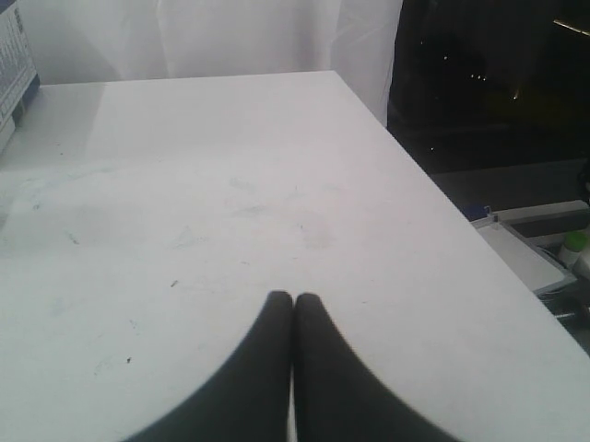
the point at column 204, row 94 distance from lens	0.678 metres
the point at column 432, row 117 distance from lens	2.315 metres
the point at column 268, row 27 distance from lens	0.765 metres
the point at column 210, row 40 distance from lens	0.748 metres
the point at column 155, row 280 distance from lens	0.342 metres
